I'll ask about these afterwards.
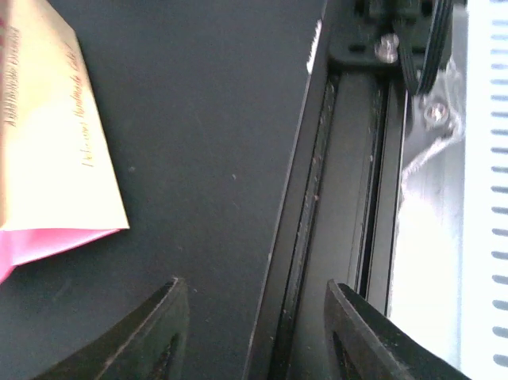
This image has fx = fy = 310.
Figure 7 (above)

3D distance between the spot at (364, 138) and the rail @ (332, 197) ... 4 centimeters.
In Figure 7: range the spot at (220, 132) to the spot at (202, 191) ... 4 centimeters.
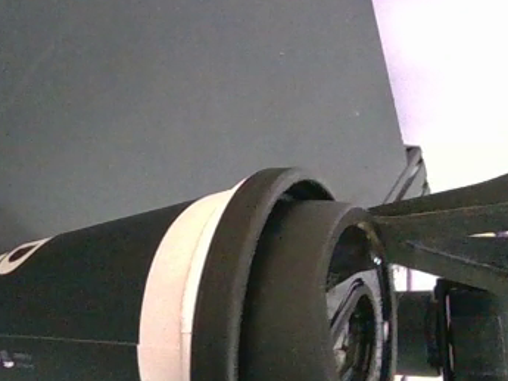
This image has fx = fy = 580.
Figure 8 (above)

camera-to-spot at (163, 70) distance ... 30 centimeters.
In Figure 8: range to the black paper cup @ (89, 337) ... 13 centimeters.
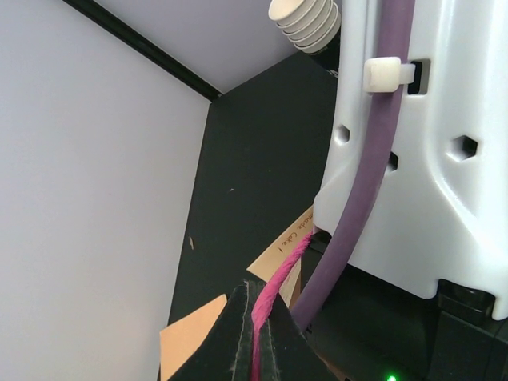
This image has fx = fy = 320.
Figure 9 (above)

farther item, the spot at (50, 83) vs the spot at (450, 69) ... The spot at (50, 83).
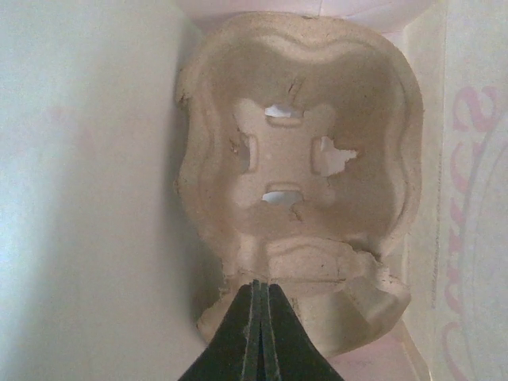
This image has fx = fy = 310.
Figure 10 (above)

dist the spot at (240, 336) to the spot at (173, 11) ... 17 centimeters.
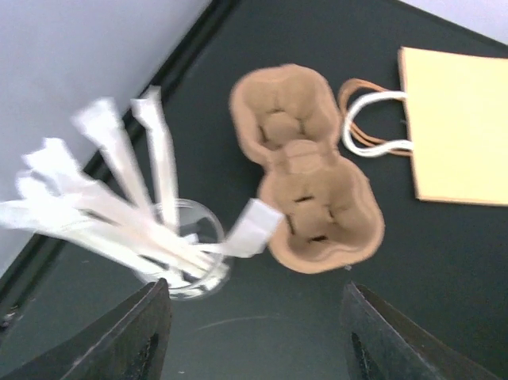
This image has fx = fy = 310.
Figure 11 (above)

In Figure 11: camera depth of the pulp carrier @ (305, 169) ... 30 centimeters.
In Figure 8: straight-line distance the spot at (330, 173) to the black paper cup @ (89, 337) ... 35 centimeters.
